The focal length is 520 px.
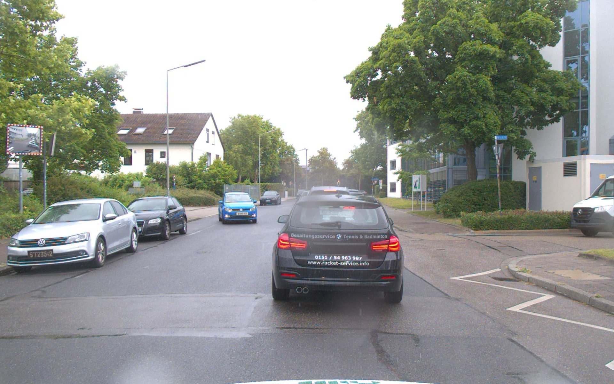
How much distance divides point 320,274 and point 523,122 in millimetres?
27976

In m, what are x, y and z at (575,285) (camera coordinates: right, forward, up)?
(4.34, 8.52, -1.52)

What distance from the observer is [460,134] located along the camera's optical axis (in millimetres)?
27362

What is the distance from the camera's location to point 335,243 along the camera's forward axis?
6.25 meters

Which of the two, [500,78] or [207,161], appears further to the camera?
[207,161]

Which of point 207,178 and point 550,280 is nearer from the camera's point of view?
point 550,280

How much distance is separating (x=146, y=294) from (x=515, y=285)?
244 inches

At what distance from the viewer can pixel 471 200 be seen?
26.8m

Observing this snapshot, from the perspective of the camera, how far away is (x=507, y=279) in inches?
386

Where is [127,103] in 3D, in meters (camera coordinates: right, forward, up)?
(-10.11, 28.22, 4.42)

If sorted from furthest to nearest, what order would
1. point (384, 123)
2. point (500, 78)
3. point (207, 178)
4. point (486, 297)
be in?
point (207, 178), point (384, 123), point (500, 78), point (486, 297)

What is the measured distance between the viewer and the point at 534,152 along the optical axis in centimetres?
2669

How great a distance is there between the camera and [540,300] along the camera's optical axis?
782 cm

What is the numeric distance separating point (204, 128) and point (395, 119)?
3687cm

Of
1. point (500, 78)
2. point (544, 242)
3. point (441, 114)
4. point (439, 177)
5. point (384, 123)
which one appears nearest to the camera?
point (544, 242)

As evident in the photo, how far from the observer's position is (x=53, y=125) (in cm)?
1798

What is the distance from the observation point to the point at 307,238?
6238mm

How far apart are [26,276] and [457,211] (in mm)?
21351

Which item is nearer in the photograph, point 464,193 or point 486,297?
point 486,297

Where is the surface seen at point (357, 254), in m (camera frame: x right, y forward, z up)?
(0.55, 6.31, -0.77)

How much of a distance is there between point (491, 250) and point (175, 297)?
9513mm

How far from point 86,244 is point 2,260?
9.97ft

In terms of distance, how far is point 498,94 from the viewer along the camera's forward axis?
84.1 feet
